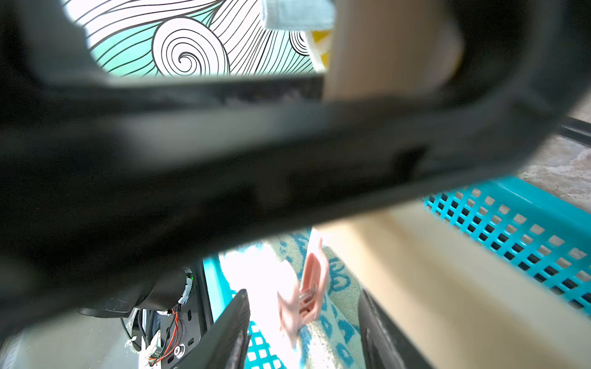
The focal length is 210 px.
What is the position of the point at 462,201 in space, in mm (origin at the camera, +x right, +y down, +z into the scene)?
(158, 18, 203)

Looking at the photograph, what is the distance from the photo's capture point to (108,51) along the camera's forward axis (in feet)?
1.254

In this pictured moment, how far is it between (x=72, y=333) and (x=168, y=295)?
1.003 ft

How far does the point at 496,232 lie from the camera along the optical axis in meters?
0.185

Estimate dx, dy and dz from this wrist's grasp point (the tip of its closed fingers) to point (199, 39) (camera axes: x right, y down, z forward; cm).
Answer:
(-21.4, -33.2, 34.0)

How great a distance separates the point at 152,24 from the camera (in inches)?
15.44

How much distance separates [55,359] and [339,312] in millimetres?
562

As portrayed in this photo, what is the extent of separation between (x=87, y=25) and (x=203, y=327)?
499 millimetres

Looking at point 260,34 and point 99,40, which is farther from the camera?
point 260,34

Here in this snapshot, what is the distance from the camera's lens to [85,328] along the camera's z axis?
15.82 inches

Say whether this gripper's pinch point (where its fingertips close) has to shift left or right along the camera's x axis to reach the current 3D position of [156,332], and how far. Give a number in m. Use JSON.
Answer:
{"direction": "left", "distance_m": 0.227}

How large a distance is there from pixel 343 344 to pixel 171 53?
1.793ft

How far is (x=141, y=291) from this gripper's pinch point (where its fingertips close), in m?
0.269

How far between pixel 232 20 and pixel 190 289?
49.0 centimetres

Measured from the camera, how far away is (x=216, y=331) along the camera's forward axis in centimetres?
6.8

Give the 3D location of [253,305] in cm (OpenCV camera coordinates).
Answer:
(-3.3, 8.1, 14.6)

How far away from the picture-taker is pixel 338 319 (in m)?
0.202

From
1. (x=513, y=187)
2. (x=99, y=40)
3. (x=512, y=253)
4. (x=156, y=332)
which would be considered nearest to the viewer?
(x=513, y=187)

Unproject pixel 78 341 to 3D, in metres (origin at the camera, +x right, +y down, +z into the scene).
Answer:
(-0.419, 0.280, 0.391)

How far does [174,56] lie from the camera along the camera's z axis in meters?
0.434

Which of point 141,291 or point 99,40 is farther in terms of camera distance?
point 99,40

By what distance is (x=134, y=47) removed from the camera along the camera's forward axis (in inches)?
15.64

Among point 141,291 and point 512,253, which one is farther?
point 141,291

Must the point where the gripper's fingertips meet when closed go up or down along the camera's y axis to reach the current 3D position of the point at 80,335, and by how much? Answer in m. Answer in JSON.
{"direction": "down", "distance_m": 0.223}

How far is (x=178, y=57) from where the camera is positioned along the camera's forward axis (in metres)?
0.438

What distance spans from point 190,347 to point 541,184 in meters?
0.484

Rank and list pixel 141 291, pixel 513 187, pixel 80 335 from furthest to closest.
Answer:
pixel 80 335 > pixel 141 291 > pixel 513 187
